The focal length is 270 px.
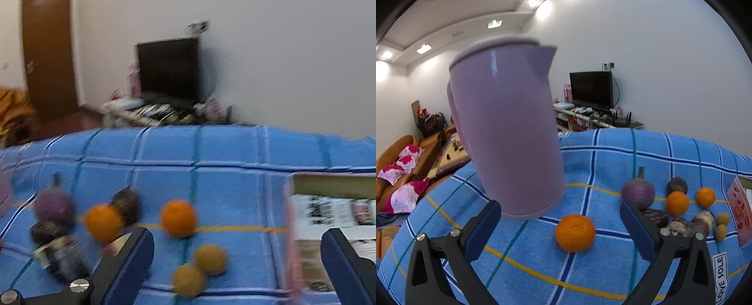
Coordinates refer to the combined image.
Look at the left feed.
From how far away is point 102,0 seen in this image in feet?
9.31

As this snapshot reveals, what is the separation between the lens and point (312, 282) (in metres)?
0.18

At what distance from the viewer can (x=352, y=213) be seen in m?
0.24

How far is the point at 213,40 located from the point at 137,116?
77.2cm

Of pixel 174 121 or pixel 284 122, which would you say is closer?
pixel 284 122

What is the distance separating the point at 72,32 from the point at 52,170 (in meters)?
4.31

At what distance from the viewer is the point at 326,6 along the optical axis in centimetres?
103.2

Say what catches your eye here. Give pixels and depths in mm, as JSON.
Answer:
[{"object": "small yellow-brown fruits", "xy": [201, 270], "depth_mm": 201}]

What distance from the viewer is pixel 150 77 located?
2102 mm

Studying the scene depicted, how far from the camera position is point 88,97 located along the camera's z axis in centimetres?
394.8

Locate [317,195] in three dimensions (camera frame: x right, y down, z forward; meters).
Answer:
(0.136, 0.046, 0.258)

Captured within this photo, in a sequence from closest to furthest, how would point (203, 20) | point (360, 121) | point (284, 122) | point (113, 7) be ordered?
point (360, 121), point (284, 122), point (203, 20), point (113, 7)

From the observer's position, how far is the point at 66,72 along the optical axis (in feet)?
12.84

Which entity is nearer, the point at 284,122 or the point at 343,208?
the point at 343,208

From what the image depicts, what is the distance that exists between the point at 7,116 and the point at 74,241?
333.8 centimetres

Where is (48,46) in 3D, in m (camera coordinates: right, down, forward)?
(-2.263, -1.658, 3.612)

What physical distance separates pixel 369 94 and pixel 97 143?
1.18 meters

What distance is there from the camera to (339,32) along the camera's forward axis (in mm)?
1031
